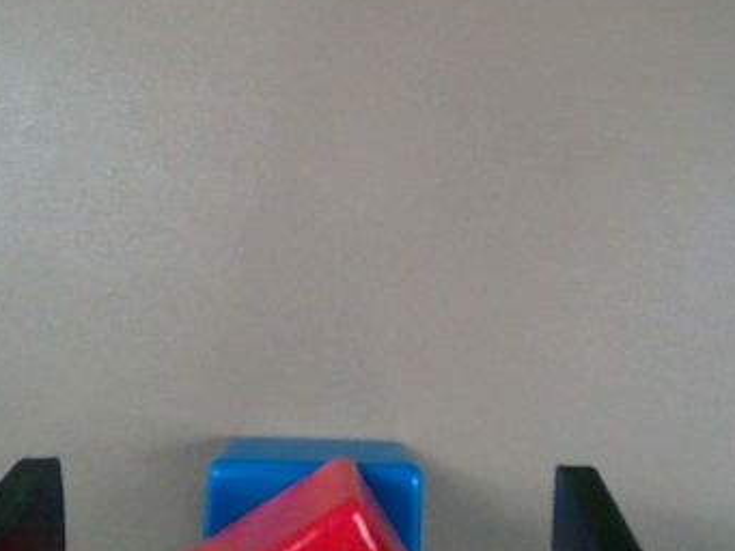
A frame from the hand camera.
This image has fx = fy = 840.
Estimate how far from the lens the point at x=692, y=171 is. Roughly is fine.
Around 25 centimeters.
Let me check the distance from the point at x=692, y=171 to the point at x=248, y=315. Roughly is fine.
Around 14 centimeters.
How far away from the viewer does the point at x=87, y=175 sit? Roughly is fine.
Around 24 centimeters.
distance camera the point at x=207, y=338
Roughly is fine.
Around 24 centimeters.
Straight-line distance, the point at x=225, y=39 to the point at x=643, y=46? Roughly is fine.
Around 13 centimeters.
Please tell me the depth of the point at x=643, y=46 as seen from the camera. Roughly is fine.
Around 26 centimeters.
